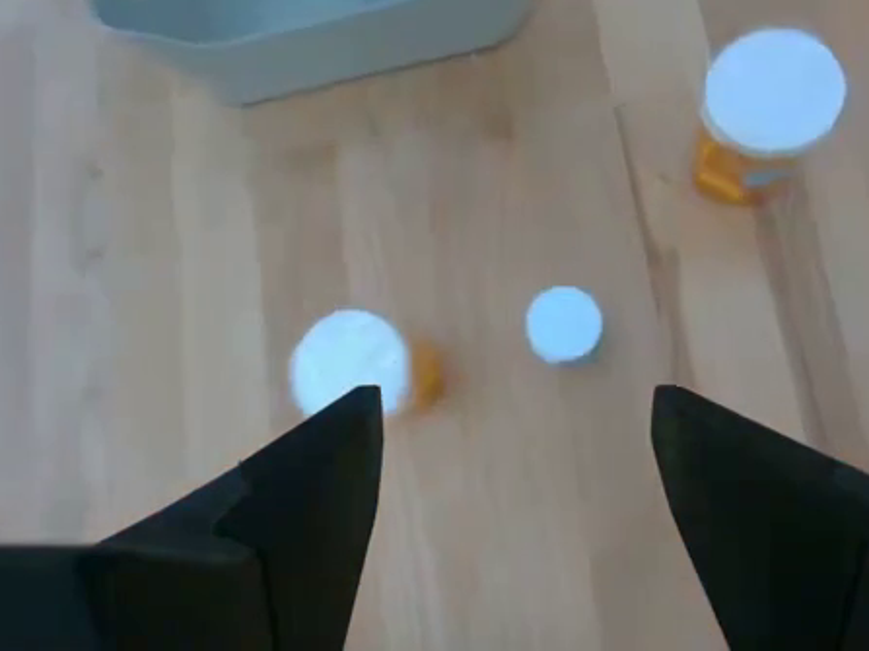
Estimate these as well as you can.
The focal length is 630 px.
How wide is the round white cap located at (x=776, y=84) from the gripper's point of view? Answer in a sentence.
Side to side, the width of the round white cap located at (x=776, y=84) is about 45mm.
Tell me how far into the scene the round white cap located at (x=776, y=84) sits, measured from the camera. Answer in a sentence.
From where the picture was taken, the round white cap located at (x=776, y=84) is about 212mm away.
